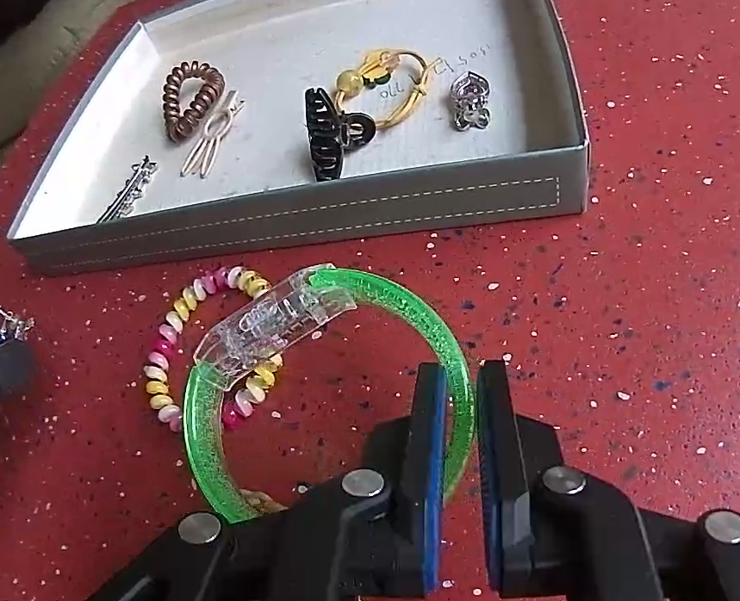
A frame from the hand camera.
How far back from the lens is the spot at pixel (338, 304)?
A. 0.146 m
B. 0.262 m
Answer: A. 0.146 m
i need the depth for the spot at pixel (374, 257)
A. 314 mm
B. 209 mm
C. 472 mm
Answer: B. 209 mm
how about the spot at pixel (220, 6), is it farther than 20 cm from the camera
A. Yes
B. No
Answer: A. Yes
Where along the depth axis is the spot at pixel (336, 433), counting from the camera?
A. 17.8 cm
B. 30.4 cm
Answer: A. 17.8 cm
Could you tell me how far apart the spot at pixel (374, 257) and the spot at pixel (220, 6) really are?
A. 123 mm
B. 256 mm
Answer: B. 256 mm
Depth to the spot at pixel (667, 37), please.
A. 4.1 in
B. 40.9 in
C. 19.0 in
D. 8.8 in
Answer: D. 8.8 in
